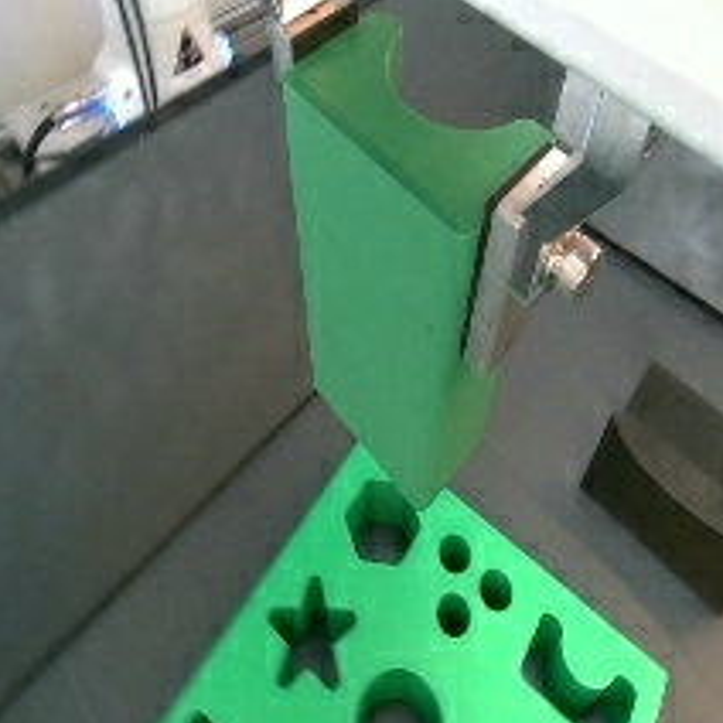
Query: What's the distance to point x=458, y=243 from the camera position?
Options: 4 inches | 12 inches | 3 inches | 7 inches
Result: 4 inches
Query: What's the distance between point x=49, y=561 and point x=591, y=356?
Options: 19 inches | 34 inches
Result: 19 inches
Query: Tell me the distance from the viewpoint to point x=90, y=428.
Options: 9 inches | 15 inches | 5 inches
Result: 15 inches
Query: In three-dimensional space, how far apart are point x=595, y=59 and point x=506, y=601?
Options: 13 inches | 23 inches
Result: 13 inches
Query: I want to know how far point x=595, y=59 is from the camera.
Options: 2 inches | 3 inches | 1 inch | 4 inches
Result: 3 inches
Query: Distance of point x=591, y=356 from the lens?
Options: 14 inches | 20 inches | 29 inches
Result: 20 inches
Query: Distance between point x=90, y=428 and point x=90, y=8 please
Options: 51 inches | 25 inches | 202 inches | 101 inches
Result: 25 inches
